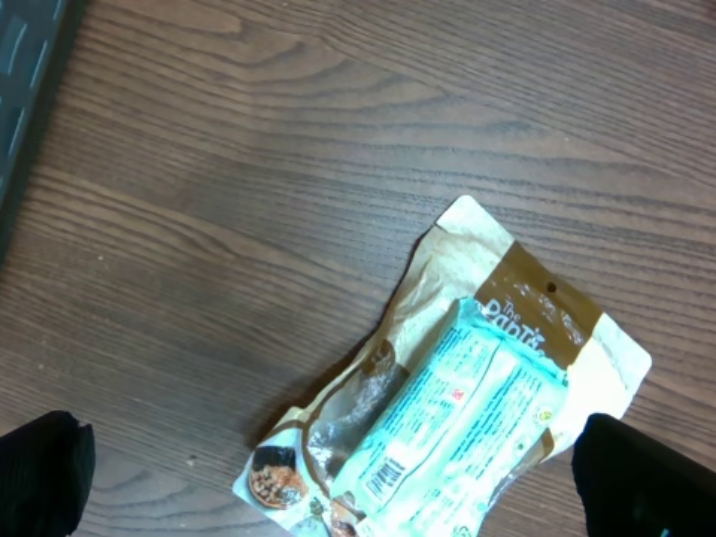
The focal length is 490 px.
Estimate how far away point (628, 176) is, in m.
0.30
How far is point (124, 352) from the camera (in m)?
0.30
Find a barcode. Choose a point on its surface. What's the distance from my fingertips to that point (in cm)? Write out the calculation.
Where the fingertips would meet: at (311, 441), depth ~ 9.5 cm
Barcode: at (385, 478), depth ~ 25.5 cm
Forward = object depth - fingertip depth = 25.5 - 9.5 = 16.0 cm
Right of the fingertips ~ 3.7 cm
Down from the fingertips ~ 7.6 cm
Total distance = sqrt(forward**2 + right**2 + down**2) = sqrt(16.0**2 + 3.7**2 + 7.6**2) = 18.1 cm
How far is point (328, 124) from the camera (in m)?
0.29
